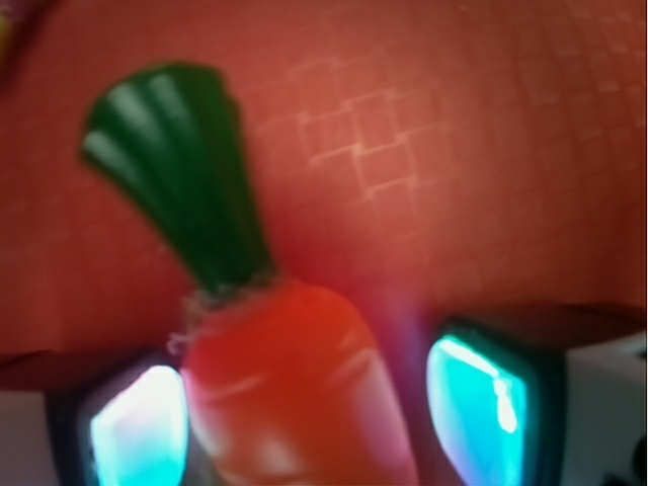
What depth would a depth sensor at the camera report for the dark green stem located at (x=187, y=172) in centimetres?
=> About 6.4 cm.
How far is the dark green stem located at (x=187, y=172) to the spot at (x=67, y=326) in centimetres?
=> About 4.4 cm.
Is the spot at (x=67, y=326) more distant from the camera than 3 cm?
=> Yes.
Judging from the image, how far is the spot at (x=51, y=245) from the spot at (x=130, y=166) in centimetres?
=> About 2.6 cm.
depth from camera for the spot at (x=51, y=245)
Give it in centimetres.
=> About 6.9 cm.
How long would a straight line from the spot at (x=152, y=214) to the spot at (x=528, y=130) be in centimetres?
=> About 7.9 cm.
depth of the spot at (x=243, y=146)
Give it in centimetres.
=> About 6.6 cm.
